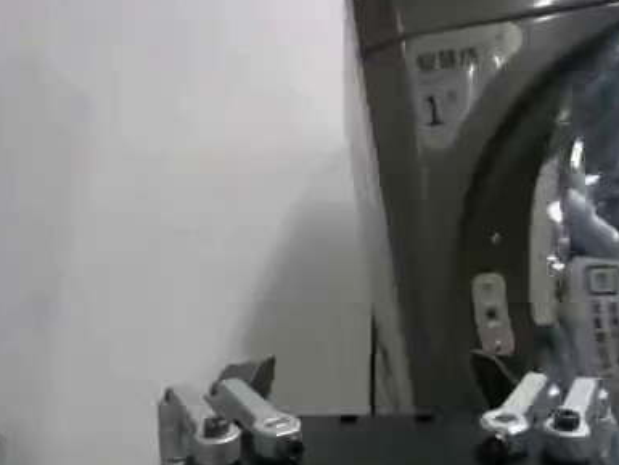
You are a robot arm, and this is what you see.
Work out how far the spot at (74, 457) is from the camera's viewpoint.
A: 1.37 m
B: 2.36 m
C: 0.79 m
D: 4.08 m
A: 1.37 m

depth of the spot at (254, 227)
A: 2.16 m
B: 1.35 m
B: 1.35 m

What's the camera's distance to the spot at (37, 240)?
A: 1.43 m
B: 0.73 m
A: 1.43 m

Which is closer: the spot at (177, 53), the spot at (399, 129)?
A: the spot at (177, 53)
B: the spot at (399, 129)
B: the spot at (399, 129)

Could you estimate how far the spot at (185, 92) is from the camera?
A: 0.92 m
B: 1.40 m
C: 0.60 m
B: 1.40 m

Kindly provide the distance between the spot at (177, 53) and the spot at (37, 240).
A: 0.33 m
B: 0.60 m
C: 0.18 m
B: 0.60 m

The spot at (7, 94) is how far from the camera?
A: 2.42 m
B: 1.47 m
B: 1.47 m

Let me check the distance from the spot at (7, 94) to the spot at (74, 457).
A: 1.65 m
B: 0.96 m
B: 0.96 m

